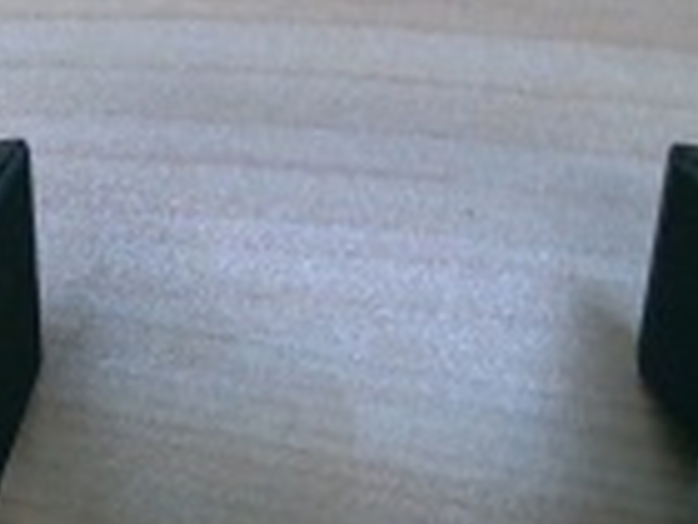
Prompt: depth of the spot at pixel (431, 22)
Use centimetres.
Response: Roughly 12.8 cm from the viewpoint.

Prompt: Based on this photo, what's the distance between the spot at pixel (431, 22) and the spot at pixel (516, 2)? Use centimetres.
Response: About 1.1 cm, straight-line.

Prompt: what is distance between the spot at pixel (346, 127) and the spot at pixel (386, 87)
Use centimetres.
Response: Roughly 0.7 cm.

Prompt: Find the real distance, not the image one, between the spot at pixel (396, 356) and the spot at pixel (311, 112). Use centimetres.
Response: Estimated: 3.0 cm.

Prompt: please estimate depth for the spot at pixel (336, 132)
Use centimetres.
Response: I'd say 12.2 cm.

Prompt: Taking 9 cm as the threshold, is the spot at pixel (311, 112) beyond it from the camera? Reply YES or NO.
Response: YES

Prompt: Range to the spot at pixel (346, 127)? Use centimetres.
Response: The spot at pixel (346, 127) sits about 12.2 cm away.

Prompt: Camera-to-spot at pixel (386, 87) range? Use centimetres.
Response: Somewhere near 12.5 cm.

